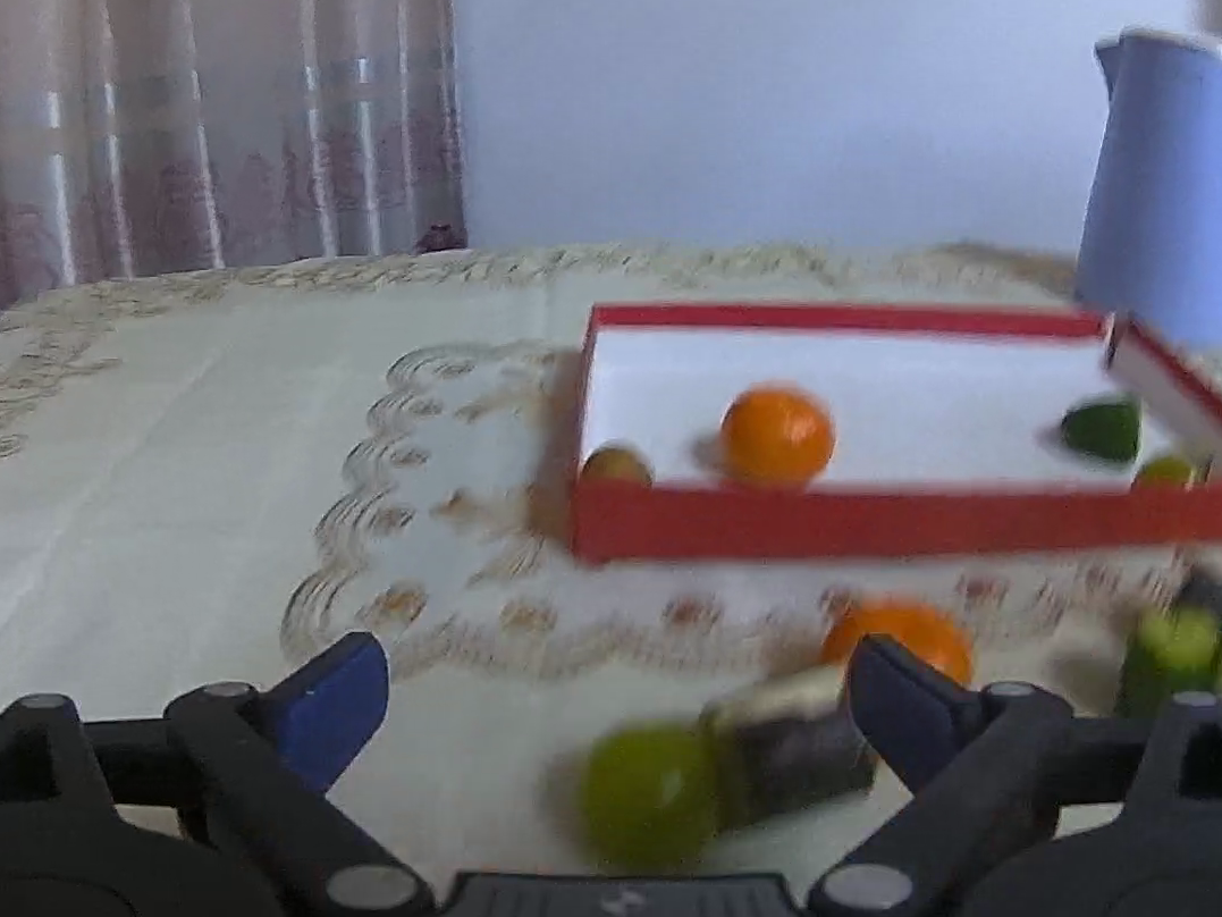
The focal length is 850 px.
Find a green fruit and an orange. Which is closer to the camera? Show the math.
Green fruit: at (647, 782), depth: about 16.9 cm
Orange: at (773, 434), depth: about 31.9 cm
Comparison: 16.9 < 31.9
Answer: green fruit
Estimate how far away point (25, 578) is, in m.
0.264
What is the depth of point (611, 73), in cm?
117.9
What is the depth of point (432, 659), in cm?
24.3
